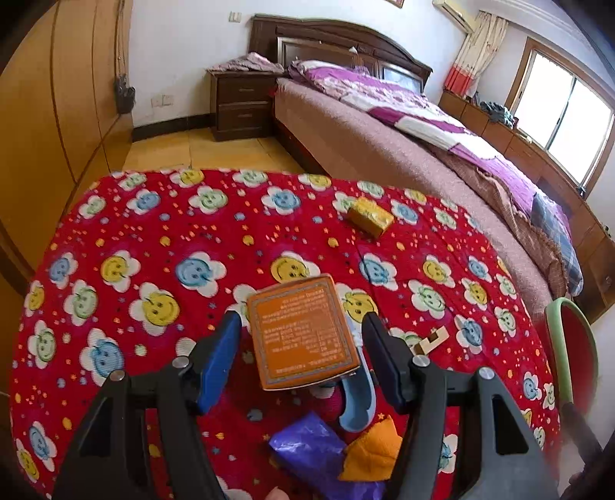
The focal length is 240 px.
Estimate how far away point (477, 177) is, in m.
0.627
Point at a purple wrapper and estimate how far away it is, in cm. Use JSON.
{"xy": [307, 448], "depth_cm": 8.8}
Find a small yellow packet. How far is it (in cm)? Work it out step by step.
Position in the image: (371, 216)
Edge pixels: (351, 204), (387, 230)
Size in the image = √((387 - 351)² + (230 - 204)²) = 44 px
Actual size ≈ 4.3 cm
Distance from the camera = focal length · actual size / size in the image = 240 · 4.3 / 44 = 23.5 cm
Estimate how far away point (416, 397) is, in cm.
6.0
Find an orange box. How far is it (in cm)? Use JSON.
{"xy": [303, 332], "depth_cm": 10.0}
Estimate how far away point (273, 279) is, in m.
0.173
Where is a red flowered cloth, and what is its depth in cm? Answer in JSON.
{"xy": [134, 215], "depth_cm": 18.7}
